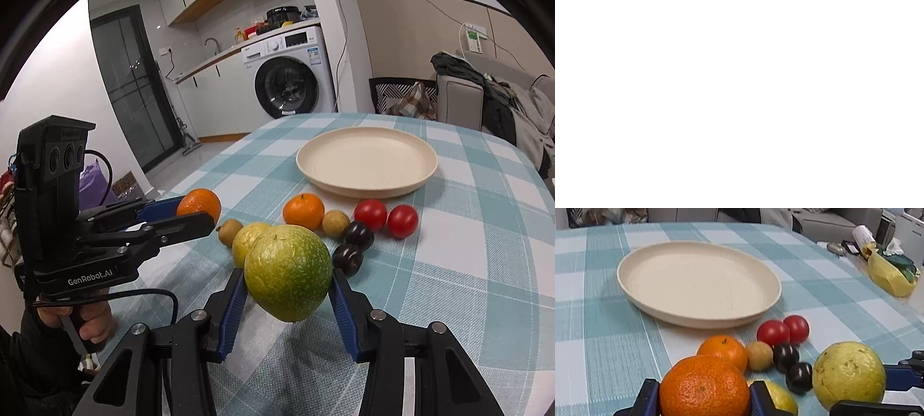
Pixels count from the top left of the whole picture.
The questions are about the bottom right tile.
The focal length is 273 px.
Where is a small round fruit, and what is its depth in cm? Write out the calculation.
Position in the image: (759, 356)
Edges: (757, 341), (762, 371)
Apparent span = sqrt((762 - 757)**2 + (371 - 341)**2) = 30 px
Physical span ~ 2.6 cm
Distance = focal length * physical span / apparent span = 273 * 2.6 / 30 = 23.7 cm
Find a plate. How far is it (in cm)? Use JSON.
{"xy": [698, 282], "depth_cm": 34.6}
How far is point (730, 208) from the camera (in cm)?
109.1
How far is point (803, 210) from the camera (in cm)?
138.9
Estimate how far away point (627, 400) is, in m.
0.19
